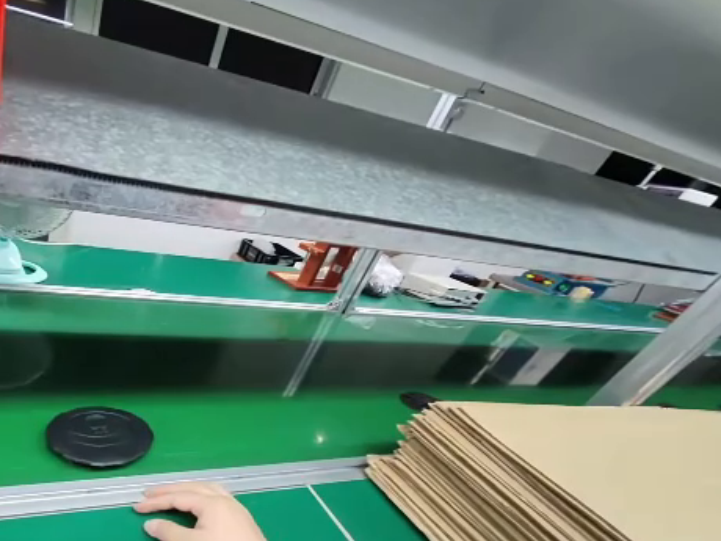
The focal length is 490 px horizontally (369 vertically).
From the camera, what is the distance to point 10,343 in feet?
2.821

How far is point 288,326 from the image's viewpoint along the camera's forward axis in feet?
4.939

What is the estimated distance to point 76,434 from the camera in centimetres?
43.1

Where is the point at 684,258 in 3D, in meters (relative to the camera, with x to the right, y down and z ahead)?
(0.418, -0.007, 0.860)

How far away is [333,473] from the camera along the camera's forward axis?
0.580 metres

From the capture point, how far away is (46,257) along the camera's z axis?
2467 mm

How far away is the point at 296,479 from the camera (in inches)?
21.74

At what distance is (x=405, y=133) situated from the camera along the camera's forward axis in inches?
27.53

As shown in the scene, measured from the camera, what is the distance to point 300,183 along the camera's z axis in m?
0.457

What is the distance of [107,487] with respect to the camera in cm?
40.7
